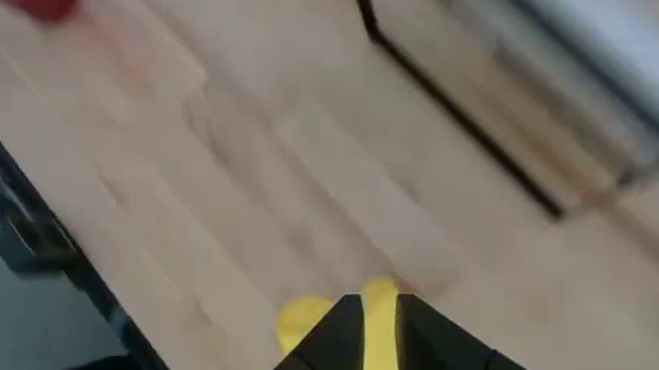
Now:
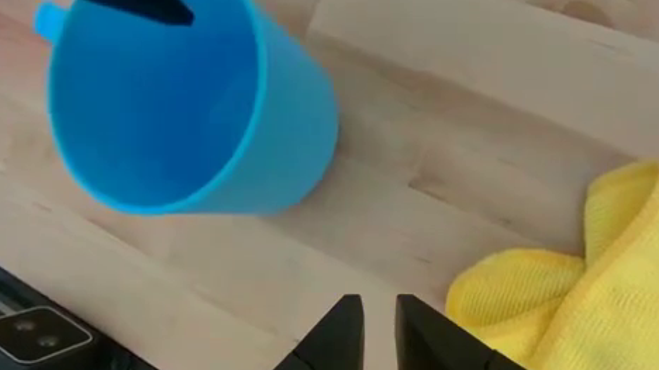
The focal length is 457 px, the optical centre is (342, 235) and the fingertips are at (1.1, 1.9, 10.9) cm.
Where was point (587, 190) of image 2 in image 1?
[363, 279]
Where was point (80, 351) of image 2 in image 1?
[64, 256]
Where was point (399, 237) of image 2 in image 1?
[272, 264]
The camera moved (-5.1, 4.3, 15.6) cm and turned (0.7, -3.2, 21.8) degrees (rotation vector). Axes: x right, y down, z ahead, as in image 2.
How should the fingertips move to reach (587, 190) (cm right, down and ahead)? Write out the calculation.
In image 1: (363, 279)
Lens distortion: small
Without the rotation = (363, 279) rotated by (-0.7, 3.2, -21.8) degrees = (404, 269)
Disparity in x = 404 - 587 = -183 px
Pixels from centre = 404 - 342 = 62 px
Depth = (focal length × move right - pixels from centre × move ahead) / disparity = (457 × (-5.1) - 62 × 15.6) / (-183) = (-2330.7 - 967.2) / (-183) = -3297.9 / (-183) = 18.0 cm
Right of the camera ≈ 9.8 cm
Down from the camera ≈ -1.8 cm
Offset = (right, down, depth) - fingertips = (9.8, -1.8, 18.0) - (1.1, 1.9, 10.9) = (8.7, -3.7, 7.1) cm
Between the fingers? no
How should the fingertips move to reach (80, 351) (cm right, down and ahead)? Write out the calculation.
In image 1: (64, 256)
Lens distortion: small
Without the rotation = (64, 256) rotated by (-0.7, 3.2, -21.8) degrees = (124, 355)
Disparity in x = 124 - 80 = 44 px
Pixels from centre = 124 - 342 = -218 px
Depth = (focal length × move right - pixels from centre × move ahead) / disparity = (457 × (-5.1) - (-218) × 15.6) / 44 = (-2330.7 - (-3400.8)) / 44 = 1070.1 / 44 = 24.3 cm
Right of the camera = (x - centre x) × depth / focal length = (80 - 342) × 24.3 / 457 = -13.9 cm
Down from the camera = (y - centre y) × depth / focal length = (351 - 235) × 24.3 / 457 = 6.2 cm
Offset = (right, down, depth) - fingertips = (-13.9, 6.2, 24.3) - (1.1, 1.9, 10.9) = (-15.0, 4.3, 13.4) cm
Between the fingers? no
